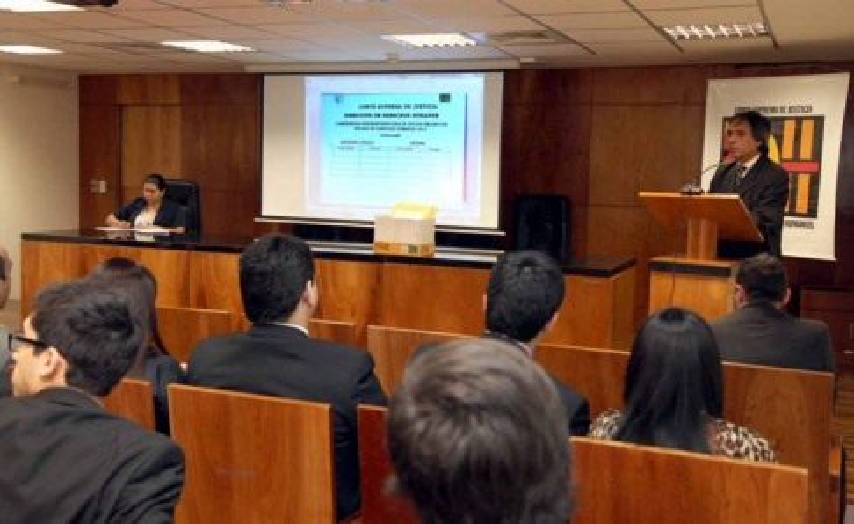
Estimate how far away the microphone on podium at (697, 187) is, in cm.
428.1
